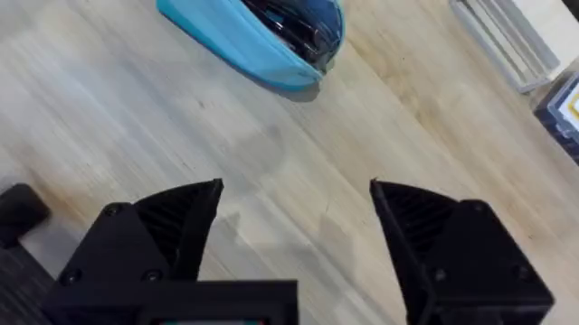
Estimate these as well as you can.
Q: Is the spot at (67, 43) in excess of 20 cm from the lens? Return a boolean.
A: True
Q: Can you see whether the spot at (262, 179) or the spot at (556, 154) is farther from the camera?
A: The spot at (556, 154) is further.
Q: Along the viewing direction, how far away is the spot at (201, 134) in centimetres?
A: Approximately 40 cm.
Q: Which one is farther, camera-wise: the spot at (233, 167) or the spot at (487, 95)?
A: The spot at (487, 95), I'd say.
